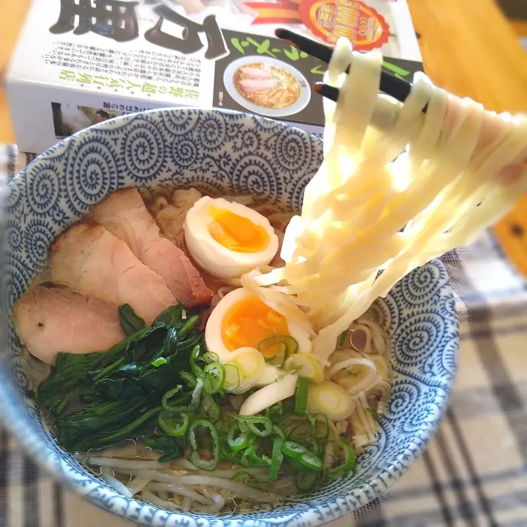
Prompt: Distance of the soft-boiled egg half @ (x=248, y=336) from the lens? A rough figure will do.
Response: 41 cm

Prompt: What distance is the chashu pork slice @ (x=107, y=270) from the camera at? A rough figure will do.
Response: 42 cm

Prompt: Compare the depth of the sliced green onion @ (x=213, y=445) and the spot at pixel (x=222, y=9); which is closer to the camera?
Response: the sliced green onion @ (x=213, y=445)

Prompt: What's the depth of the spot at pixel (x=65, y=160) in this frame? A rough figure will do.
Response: 40 cm

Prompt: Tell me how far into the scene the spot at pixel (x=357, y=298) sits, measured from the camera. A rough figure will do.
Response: 39 cm

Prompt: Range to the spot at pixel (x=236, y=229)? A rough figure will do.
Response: 45 cm

